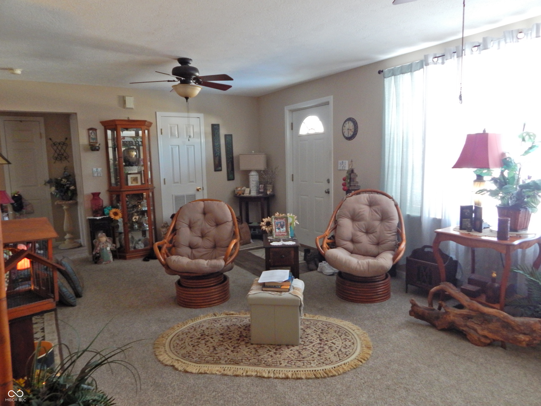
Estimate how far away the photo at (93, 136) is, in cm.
467.6
